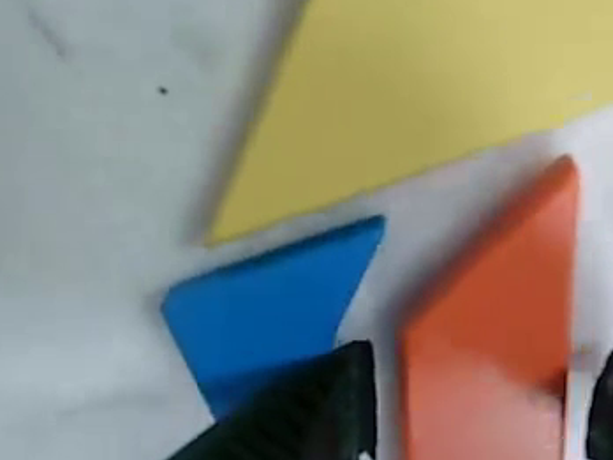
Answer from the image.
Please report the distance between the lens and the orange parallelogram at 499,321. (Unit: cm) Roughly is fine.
Roughly 11 cm.
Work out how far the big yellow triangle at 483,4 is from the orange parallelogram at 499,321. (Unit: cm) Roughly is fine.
Roughly 4 cm.
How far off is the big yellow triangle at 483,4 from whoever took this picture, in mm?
Roughly 96 mm.
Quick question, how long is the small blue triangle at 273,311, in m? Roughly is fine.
Roughly 0.03 m.
